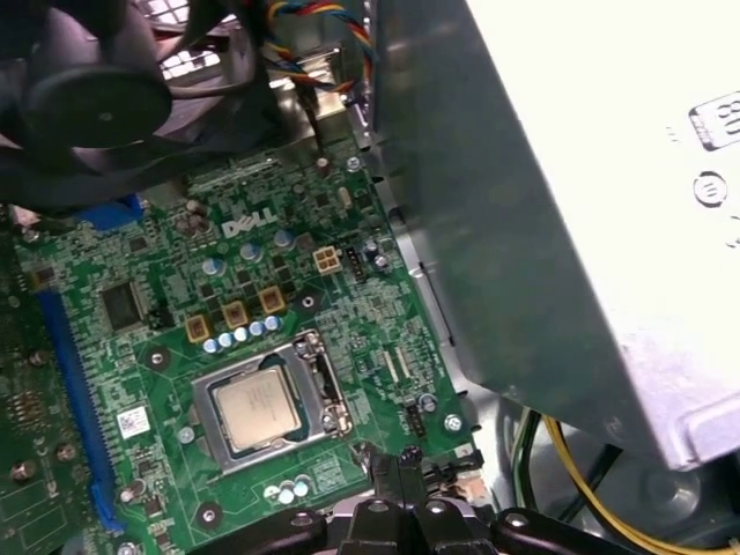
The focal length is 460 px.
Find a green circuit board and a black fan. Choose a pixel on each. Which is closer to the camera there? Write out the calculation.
Green circuit board: at (147, 286), depth ≈ 21.7 cm
Black fan: at (96, 127), depth ≈ 12.9 cm
Comparison: 12.9 < 21.7
Closer to the camera: black fan
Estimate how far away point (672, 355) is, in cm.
7.6
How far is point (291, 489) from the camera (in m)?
0.207
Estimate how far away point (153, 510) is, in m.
0.203
